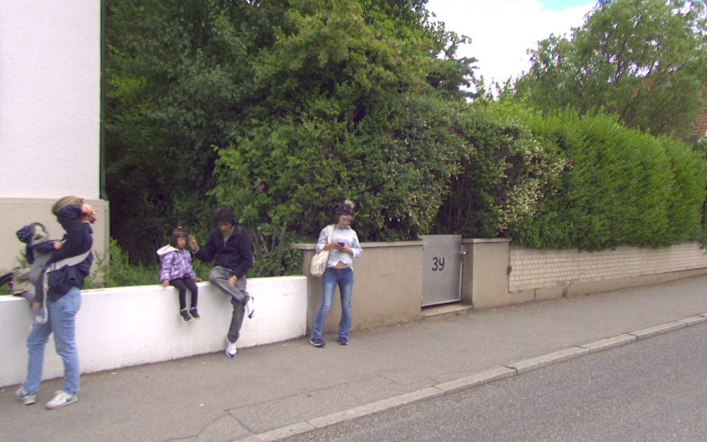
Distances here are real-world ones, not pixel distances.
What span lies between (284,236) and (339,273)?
0.91 metres

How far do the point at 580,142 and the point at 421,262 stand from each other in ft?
13.9

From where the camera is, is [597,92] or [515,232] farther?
[597,92]

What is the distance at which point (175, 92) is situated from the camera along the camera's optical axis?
740 centimetres

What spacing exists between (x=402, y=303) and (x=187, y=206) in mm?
3478

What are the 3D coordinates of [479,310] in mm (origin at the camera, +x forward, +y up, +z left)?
(8314, -1304, -1902)

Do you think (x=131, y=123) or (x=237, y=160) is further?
(x=131, y=123)

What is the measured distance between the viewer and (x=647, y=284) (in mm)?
12325

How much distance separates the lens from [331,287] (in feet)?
19.8

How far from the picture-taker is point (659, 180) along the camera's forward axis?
11.5 metres

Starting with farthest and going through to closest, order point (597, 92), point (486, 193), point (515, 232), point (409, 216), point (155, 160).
point (597, 92) → point (155, 160) → point (515, 232) → point (486, 193) → point (409, 216)

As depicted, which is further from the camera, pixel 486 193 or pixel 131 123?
pixel 131 123

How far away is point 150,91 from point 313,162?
381 cm

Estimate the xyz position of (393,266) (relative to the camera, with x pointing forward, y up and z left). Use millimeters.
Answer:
(7161, -574, -527)

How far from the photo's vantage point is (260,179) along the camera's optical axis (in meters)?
7.04

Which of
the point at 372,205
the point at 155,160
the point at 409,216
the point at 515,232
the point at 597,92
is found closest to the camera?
the point at 372,205

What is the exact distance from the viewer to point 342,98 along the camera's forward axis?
641 cm

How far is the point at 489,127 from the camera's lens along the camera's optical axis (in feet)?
26.2

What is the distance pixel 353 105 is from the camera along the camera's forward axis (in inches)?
280

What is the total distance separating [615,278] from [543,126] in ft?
14.2

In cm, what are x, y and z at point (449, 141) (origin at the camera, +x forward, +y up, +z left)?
(736, 104, -128)

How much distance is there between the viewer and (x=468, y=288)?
27.9 ft

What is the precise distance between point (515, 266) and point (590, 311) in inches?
50.8
